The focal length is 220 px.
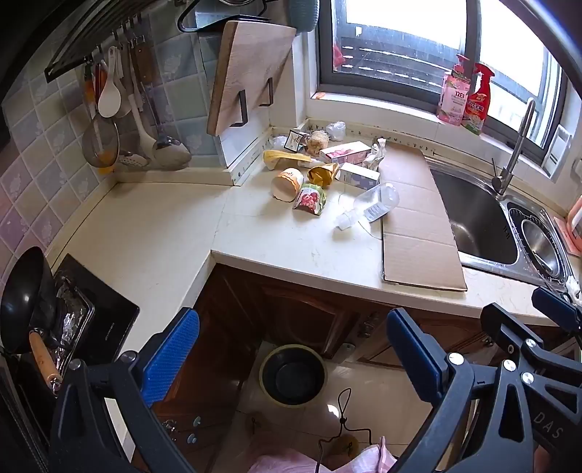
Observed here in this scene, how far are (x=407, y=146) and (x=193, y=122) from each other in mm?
608

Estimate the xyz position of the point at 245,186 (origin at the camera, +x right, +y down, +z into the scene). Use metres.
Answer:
(-0.100, -0.137, 0.488)

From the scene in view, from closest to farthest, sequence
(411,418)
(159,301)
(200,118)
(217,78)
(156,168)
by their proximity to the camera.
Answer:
(217,78), (159,301), (200,118), (156,168), (411,418)

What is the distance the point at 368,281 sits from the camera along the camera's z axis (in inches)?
12.83

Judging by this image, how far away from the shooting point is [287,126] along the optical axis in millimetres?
606

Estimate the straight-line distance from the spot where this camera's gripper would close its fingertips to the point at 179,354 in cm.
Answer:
7.0

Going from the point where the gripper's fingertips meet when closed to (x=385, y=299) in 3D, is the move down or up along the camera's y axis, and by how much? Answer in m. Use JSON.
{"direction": "down", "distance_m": 0.050}

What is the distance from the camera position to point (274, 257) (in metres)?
0.36

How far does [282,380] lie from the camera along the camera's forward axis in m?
0.83

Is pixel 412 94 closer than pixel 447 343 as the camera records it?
No

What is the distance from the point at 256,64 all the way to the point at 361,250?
402 mm

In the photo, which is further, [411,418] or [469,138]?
[411,418]

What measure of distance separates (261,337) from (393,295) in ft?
2.43

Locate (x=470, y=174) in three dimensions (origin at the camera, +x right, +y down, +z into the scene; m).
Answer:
(0.578, -0.233, 0.521)

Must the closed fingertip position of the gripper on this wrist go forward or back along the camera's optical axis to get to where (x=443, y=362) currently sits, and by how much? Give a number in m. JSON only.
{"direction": "back", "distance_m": 0.067}

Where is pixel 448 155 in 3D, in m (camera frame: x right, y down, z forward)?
(0.526, -0.301, 0.564)

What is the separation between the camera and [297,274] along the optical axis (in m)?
0.35

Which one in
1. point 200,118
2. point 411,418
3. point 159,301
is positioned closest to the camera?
point 159,301

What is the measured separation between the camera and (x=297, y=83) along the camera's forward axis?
50.5 centimetres

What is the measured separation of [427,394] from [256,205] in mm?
428

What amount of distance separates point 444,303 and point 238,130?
0.55 meters

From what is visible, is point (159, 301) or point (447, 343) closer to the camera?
point (159, 301)

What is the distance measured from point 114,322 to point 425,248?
567 mm

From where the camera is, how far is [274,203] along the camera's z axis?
445 millimetres

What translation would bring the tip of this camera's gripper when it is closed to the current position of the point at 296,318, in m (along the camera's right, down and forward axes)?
(0.017, 0.144, 0.415)

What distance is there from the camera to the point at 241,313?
0.64 meters

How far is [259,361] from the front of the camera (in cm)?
89.8
